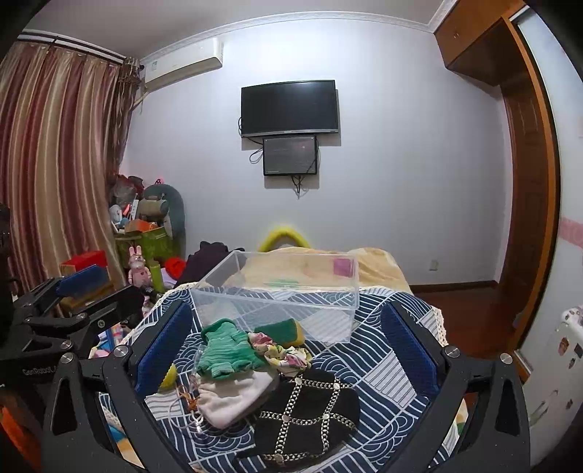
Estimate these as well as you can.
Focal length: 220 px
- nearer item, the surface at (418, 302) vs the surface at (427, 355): The surface at (427, 355).
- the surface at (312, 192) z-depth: 1.64 m.
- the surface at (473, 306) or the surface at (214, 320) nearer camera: The surface at (214, 320).
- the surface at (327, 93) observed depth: 1.37 m.
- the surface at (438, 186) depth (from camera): 1.44 m.
